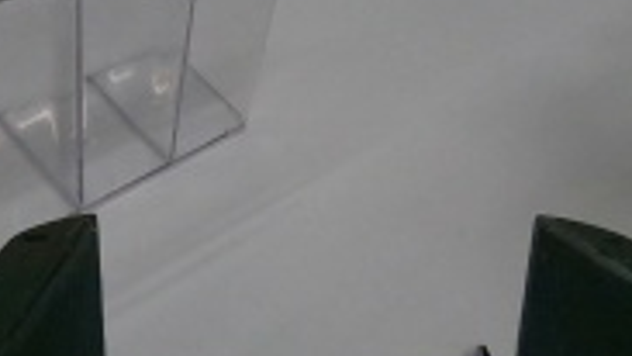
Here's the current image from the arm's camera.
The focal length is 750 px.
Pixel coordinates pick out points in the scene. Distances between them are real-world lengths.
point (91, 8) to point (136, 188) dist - 9.1 centimetres.
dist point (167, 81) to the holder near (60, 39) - 5.3 centimetres.
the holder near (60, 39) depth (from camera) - 20.4 centimetres.
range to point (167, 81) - 25.3 centimetres.
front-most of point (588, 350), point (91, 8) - Point (588, 350).
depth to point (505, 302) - 28.7 centimetres.
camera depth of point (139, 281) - 25.5 centimetres.
